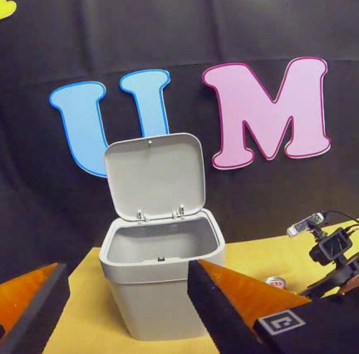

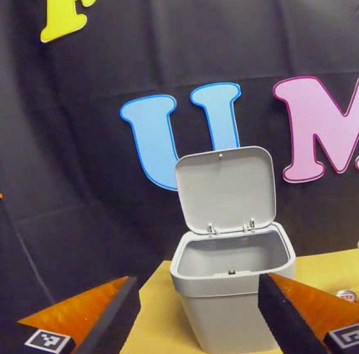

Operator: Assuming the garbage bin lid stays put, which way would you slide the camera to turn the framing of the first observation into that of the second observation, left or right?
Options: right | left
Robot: left
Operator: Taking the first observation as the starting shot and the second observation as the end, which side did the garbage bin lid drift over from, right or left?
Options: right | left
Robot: left
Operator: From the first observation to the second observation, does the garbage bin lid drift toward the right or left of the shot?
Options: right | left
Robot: right
